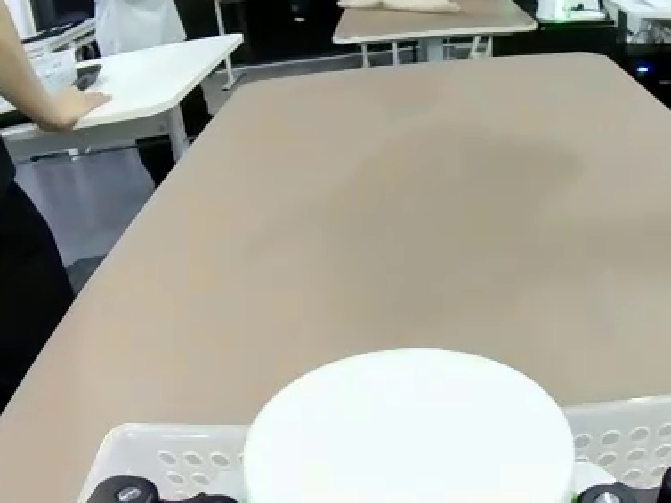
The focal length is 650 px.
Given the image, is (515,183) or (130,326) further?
(515,183)

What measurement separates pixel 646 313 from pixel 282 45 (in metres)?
4.671

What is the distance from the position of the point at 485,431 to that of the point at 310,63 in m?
4.816

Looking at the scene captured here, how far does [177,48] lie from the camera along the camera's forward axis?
4.717 feet

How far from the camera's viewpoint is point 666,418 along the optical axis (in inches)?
8.55

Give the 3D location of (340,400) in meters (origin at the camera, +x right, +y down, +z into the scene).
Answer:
(0.001, 0.026, 0.110)

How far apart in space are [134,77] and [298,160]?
28.07 inches

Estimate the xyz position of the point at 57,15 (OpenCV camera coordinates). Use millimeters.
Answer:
(-2354, -1935, 4801)

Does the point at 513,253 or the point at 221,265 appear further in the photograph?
the point at 221,265

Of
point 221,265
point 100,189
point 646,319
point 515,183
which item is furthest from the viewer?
point 100,189

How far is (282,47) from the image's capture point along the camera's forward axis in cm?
472.7

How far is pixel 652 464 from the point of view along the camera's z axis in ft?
0.736

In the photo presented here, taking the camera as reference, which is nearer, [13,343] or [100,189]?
[13,343]

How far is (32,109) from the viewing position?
0.938 meters

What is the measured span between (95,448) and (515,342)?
262 mm

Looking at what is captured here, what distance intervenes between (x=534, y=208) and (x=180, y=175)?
0.394m

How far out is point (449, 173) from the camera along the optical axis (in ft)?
2.007

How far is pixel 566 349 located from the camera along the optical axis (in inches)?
14.51

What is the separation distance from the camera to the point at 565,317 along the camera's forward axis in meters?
0.395

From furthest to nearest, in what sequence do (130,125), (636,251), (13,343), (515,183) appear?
(130,125) > (13,343) > (515,183) > (636,251)

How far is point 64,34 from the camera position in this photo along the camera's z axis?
11.569 ft

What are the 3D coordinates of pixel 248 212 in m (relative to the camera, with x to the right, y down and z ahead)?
(-0.082, -0.036, 0.598)

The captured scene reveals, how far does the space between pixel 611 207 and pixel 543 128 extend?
0.200 meters
